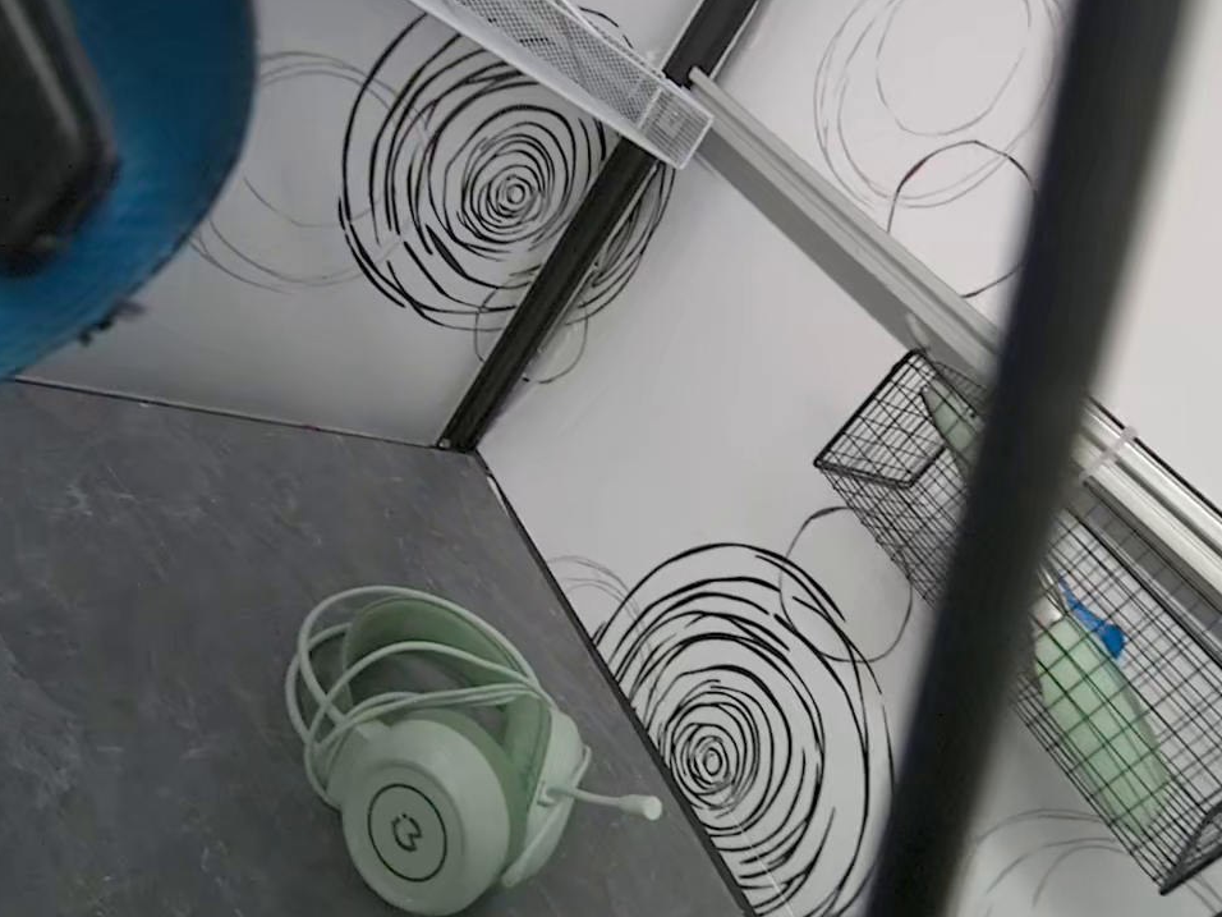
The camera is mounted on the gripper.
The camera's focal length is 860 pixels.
**Question:** Suppose a robot drags the basket at pixel (1197, 709) a little to the left. Relative to the image, is that away from the centre or toward the centre?
**Answer:** toward the centre

**Question:** Sliding the basket at pixel (1197, 709) straight sideways out of the frame, which way is the shorter trip, left or right?
**Answer:** right

